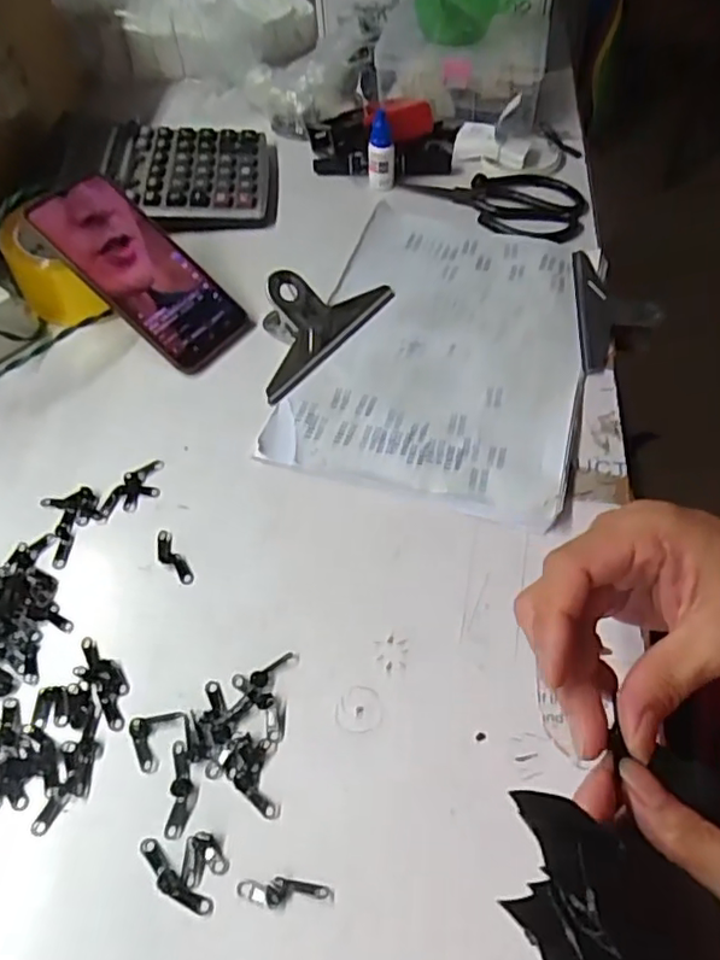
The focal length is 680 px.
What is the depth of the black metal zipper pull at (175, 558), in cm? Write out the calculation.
Opposite edges: (158, 532), (189, 585)
Actual span across the line of sight ≈ 3.8 cm
Span in the image = √((189 − 158)² + (585 − 532)²) = 61 px
Depth = focal length × actual span / span in the image = 680 × 3.8 / 61 = 42.4 cm
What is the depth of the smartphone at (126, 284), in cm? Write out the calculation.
Opposite edges: (56, 193), (222, 353)
Actual span across the line of sight ≈ 17.7 cm
Span in the image = √((222 − 56)² + (353 − 193)²) = 231 px
Depth = focal length × actual span / span in the image = 680 × 17.7 / 231 = 52.1 cm
